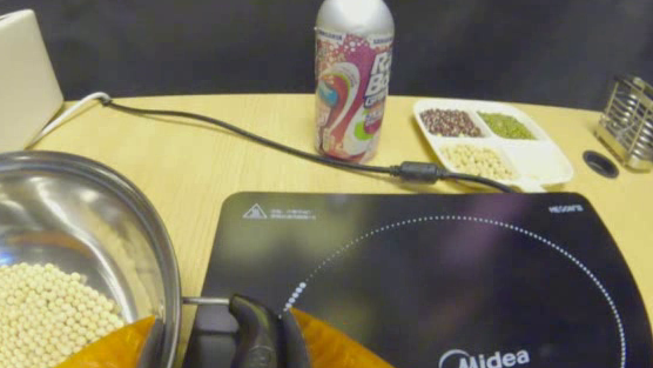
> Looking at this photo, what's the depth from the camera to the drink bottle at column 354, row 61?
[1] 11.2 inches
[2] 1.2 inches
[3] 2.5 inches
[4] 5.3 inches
1
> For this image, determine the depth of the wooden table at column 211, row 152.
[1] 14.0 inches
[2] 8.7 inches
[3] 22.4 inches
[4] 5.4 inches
1
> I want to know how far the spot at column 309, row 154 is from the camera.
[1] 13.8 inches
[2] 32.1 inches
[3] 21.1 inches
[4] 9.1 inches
1
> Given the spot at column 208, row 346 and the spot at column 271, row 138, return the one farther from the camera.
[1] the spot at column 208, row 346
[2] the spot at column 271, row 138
2
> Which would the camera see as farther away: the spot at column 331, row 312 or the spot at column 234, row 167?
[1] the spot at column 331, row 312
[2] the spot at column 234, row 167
2
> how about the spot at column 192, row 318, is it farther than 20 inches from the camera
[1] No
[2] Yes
1
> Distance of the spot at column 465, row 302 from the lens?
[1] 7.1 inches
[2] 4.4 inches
1
